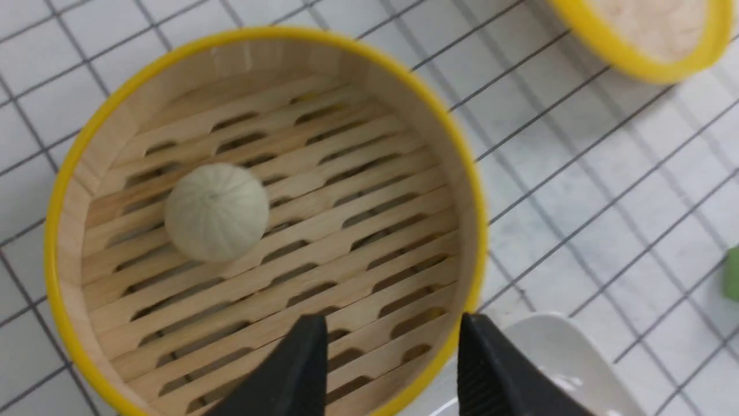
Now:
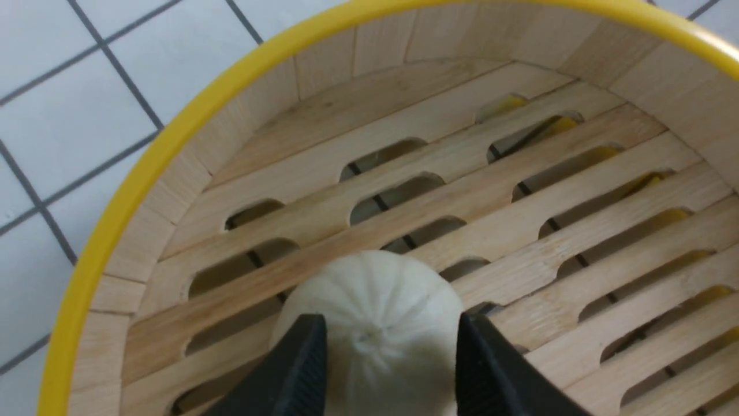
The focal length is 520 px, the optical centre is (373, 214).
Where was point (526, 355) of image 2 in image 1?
[301, 221]
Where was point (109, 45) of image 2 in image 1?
[92, 62]
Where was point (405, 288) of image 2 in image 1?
[231, 173]
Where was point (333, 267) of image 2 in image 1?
[200, 167]
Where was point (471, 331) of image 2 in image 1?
on the gripper
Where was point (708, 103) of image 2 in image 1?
[400, 94]
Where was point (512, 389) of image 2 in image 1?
on the gripper
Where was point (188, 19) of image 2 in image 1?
[140, 49]
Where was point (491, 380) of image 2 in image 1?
on the gripper
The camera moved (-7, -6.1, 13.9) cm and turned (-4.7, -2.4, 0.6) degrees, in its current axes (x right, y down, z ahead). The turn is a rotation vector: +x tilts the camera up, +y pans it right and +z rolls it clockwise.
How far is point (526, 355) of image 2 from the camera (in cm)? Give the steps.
In image 1: (301, 221)
Lens distortion: small
With the camera's turn undone = (301, 221) rotated by (4.7, 2.4, -0.6) degrees = (323, 179)
Disparity in x = 323 − 526 = -203 px
Pixels from centre = 323 − 373 = -50 px
Depth = (focal length × move right − pixels from centre × move ahead) ÷ disparity = (520 × (-7) − (-50) × 13.9) ÷ (-203) = (-3640 − (-695)) ÷ (-203) = -2945 ÷ (-203) = 14.5 cm
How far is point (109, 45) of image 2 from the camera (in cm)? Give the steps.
In image 1: (92, 62)
Lens distortion: small
With the camera's turn undone = (92, 62) rotated by (4.7, 2.4, -0.6) degrees = (111, 21)
Disparity in y = 21 − 45 = -24 px
Pixels from centre = 21 − 214 = -193 px
Depth = (focal length × move down − pixels from centre × move ahead) ÷ disparity = (520 × (-6.1) − (-193) × 13.9) ÷ (-24) = (-3172 − (-2682.7)) ÷ (-24) = -489.3 ÷ (-24) = 20.4 cm
